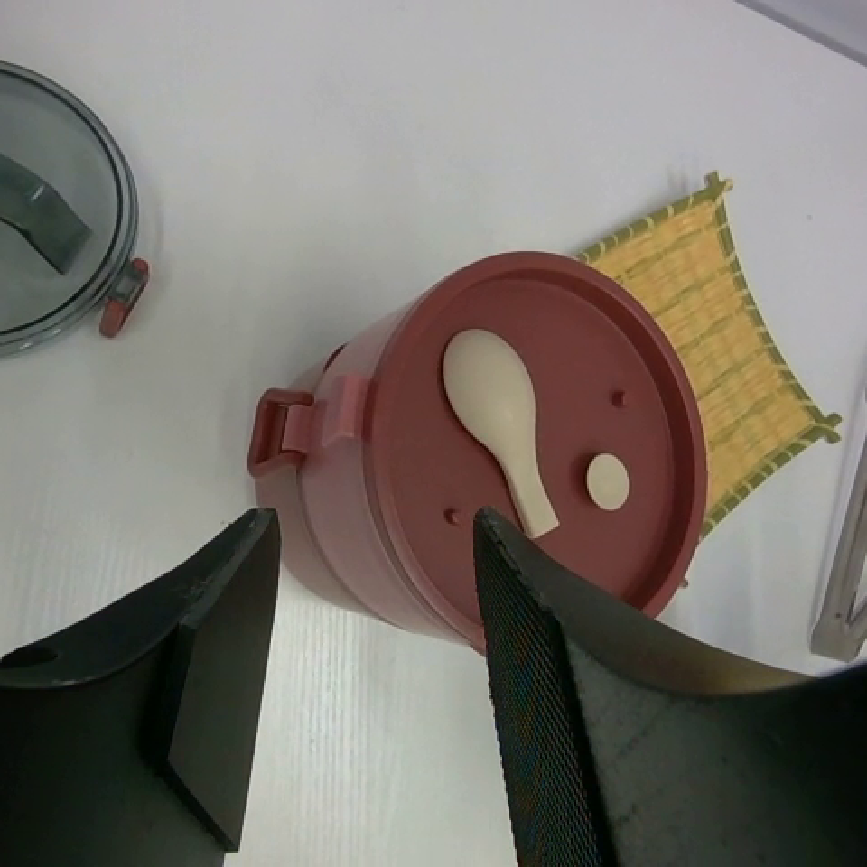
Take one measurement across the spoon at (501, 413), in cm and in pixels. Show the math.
Physical span ~ 7.6 cm
Edge pixels: (461, 332), (557, 524)
Span in pixels = sqrt((557 - 461)**2 + (524 - 332)**2) = 215 px
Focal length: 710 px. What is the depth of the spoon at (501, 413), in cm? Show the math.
Distance from the camera = focal length * physical span / span in pixels = 710 * 7.6 / 215 = 25.1 cm
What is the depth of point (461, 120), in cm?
45.5
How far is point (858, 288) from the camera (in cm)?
60.5
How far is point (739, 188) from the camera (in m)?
0.558
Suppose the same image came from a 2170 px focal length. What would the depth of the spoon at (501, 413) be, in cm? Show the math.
Distance from the camera = focal length * physical span / span in pixels = 2170 * 7.6 / 215 = 76.7 cm
